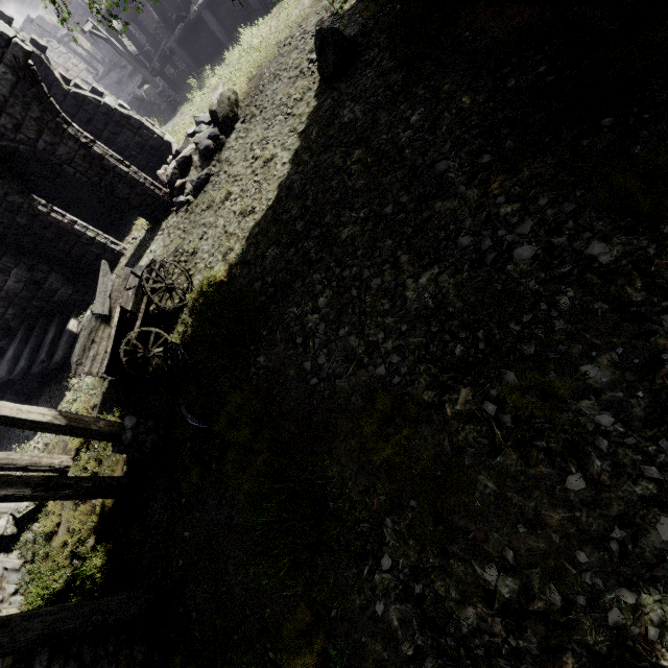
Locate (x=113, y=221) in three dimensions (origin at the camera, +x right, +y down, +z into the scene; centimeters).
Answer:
(-977, -497, 1478)

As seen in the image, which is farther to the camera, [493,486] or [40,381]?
[40,381]

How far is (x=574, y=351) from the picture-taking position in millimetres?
3391

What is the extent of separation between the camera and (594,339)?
333cm

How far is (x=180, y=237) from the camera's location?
10.4m

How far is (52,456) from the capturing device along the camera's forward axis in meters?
8.72

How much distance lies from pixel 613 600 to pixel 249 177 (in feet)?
34.1

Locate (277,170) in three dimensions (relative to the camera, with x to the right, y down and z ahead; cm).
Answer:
(-147, -423, 865)

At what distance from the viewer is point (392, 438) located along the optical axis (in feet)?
13.1

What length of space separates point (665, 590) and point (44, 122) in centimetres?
1468

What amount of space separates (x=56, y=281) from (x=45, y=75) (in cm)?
662

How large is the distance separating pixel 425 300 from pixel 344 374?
1.58 m

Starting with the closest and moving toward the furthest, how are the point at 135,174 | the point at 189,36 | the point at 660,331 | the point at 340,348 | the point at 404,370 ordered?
the point at 660,331 → the point at 404,370 → the point at 340,348 → the point at 135,174 → the point at 189,36

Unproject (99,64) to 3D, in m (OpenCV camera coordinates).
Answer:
(-34.90, -40.19, 49.75)

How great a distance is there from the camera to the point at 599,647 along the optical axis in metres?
2.54

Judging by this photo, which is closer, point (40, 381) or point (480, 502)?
point (480, 502)

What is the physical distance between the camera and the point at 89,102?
38.0 feet

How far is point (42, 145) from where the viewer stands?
31.6 ft

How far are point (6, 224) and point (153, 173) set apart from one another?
5270mm

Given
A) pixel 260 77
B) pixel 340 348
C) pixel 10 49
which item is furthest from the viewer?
pixel 260 77

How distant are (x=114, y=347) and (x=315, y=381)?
5.04 metres

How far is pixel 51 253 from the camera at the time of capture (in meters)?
12.0

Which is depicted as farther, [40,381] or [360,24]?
[40,381]
